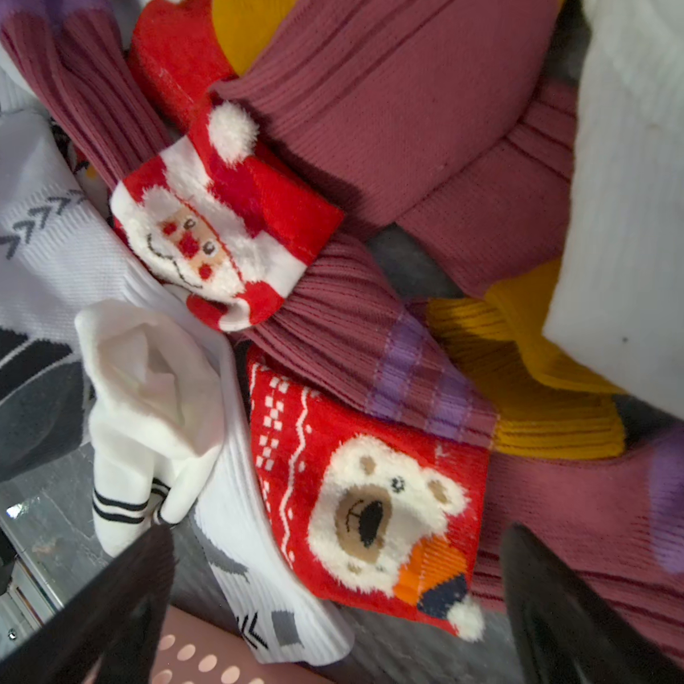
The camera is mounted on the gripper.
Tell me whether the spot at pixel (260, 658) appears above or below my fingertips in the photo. below
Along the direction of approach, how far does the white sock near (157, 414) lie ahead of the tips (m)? 0.051 meters
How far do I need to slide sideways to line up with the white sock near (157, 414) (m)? left 0.066 meters
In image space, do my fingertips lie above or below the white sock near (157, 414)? below
